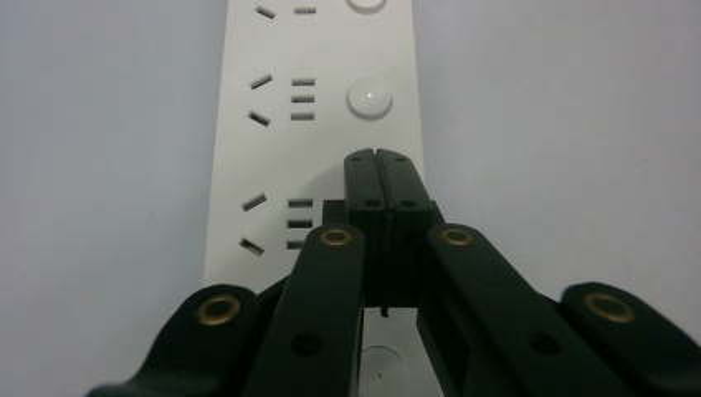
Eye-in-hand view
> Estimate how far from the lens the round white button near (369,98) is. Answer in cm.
It's 12.2 centimeters away.
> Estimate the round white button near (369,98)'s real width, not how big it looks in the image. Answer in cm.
Close to 1.5 centimeters.
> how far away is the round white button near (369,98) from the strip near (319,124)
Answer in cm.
About 1.9 centimeters, straight-line.
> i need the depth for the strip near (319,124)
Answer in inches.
4.8 inches from the camera.
